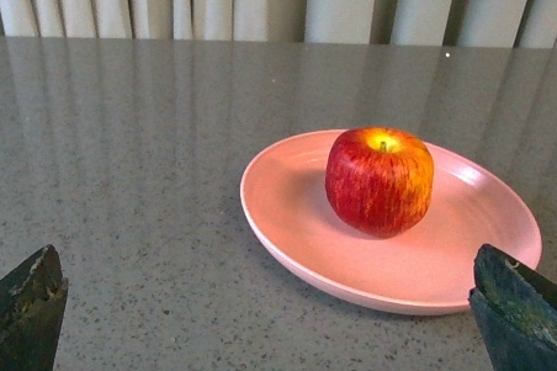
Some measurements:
Prompt: Say someone nudges the apple at (381, 167) straight away from the middle of the picture. Would it slide right or left?
Response: Right.

Prompt: Pushing it away from the image centre, which direction does the plate at (417, 271) go: right or left?
Response: Right.

